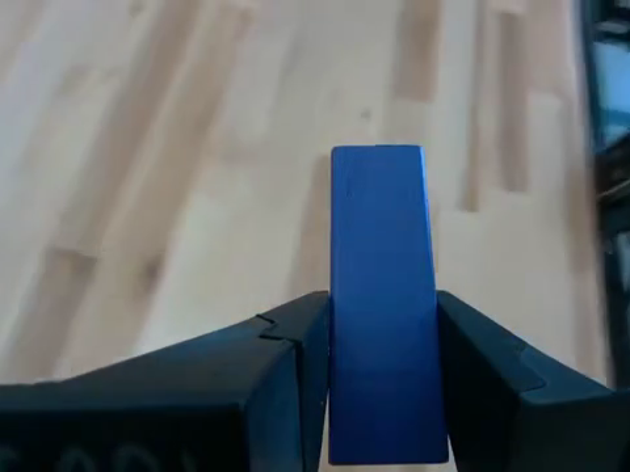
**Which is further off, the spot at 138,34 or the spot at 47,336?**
The spot at 138,34 sits farther back.

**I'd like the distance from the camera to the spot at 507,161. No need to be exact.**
Around 354 mm.

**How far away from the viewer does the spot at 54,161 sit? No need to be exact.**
328 mm, roughly.

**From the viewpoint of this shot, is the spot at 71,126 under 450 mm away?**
yes

